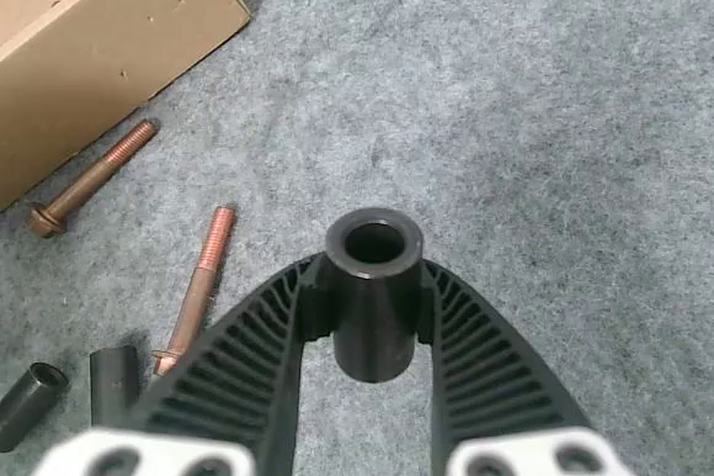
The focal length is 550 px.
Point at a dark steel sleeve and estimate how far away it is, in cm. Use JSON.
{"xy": [33, 395], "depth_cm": 23.6}
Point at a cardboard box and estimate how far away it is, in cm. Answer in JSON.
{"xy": [89, 47], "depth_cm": 25.4}
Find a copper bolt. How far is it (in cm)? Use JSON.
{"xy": [44, 220], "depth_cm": 26.9}
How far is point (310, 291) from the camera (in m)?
0.115
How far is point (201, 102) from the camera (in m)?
0.289
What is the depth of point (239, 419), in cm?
8.3
